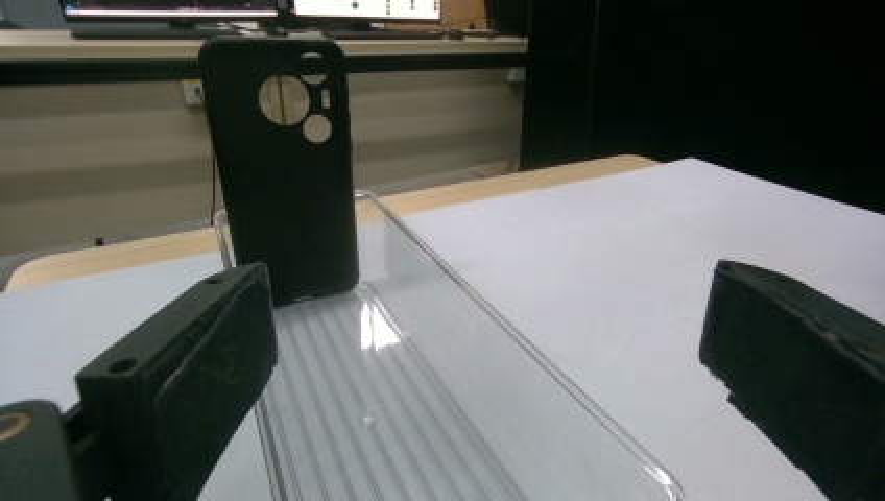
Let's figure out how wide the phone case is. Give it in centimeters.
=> 7.7
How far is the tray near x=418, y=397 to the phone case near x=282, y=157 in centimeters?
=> 16.2
